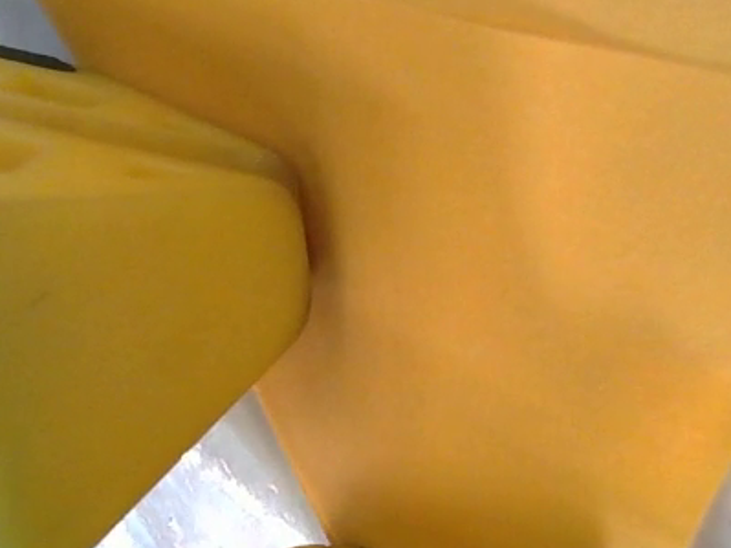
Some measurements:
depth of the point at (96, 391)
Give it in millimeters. Roughly 52mm from the viewpoint.
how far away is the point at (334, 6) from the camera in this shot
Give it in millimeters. I'd say 64mm.
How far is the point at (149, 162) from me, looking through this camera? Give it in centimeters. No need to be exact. Looks like 6cm.
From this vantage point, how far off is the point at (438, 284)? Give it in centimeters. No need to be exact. It's 7cm away.
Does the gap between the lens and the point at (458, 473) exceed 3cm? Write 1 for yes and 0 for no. 1
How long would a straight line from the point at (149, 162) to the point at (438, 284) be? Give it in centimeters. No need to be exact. I'd say 3cm.
